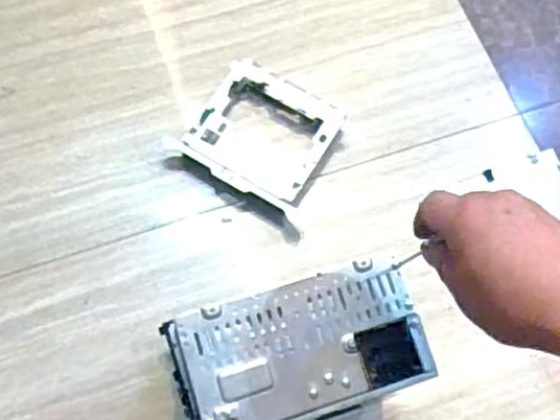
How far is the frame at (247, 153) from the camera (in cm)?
79.2
